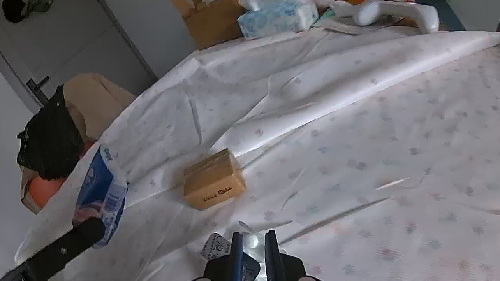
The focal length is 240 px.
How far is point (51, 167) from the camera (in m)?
0.532
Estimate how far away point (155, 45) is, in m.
1.339
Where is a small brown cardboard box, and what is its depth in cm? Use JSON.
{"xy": [214, 184], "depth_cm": 18.2}
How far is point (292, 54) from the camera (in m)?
0.323
